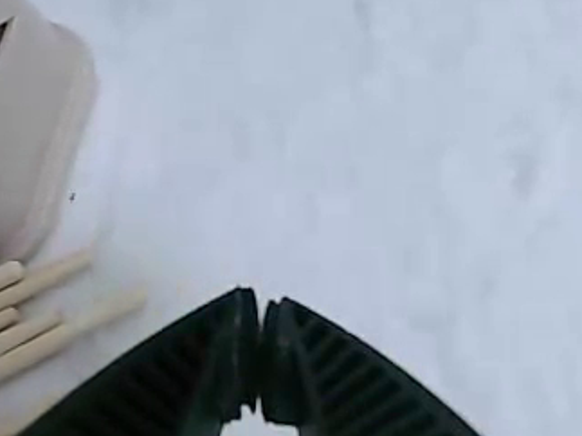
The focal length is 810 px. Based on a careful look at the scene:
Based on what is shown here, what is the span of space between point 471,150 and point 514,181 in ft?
0.045

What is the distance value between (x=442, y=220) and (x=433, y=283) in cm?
1.7

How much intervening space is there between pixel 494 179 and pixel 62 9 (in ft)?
0.434

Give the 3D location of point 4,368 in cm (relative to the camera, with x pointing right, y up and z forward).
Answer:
(-7.3, -3.8, 20.9)

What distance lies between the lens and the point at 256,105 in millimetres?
223

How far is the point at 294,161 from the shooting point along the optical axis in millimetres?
217

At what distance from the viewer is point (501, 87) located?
0.216 m

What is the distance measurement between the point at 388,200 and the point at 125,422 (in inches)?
4.78

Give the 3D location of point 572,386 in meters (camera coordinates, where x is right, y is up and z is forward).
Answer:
(0.068, -0.041, 0.195)

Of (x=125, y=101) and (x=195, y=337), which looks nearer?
(x=195, y=337)

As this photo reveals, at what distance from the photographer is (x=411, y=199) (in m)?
0.211

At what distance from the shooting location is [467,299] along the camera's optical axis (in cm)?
20.3

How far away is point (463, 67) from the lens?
0.717 feet

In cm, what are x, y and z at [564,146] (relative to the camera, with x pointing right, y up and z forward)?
(7.1, 1.8, 21.0)

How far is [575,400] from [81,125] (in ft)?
0.482

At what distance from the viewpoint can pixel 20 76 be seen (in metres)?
0.193

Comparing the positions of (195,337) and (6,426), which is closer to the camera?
(195,337)

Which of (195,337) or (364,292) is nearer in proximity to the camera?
(195,337)

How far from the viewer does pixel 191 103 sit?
22.5 centimetres

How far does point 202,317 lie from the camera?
128 millimetres

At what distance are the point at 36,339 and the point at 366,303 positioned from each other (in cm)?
8.5
